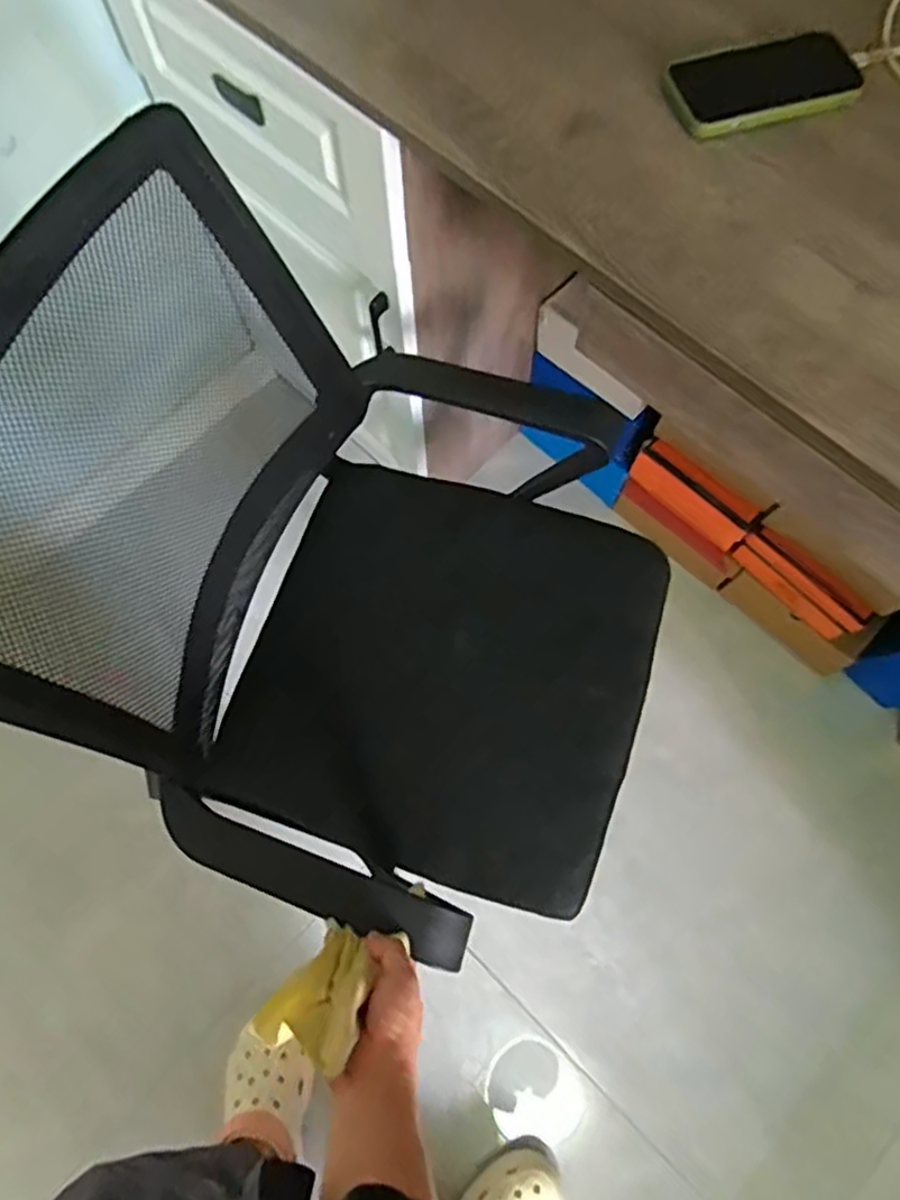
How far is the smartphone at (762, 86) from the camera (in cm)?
58.6
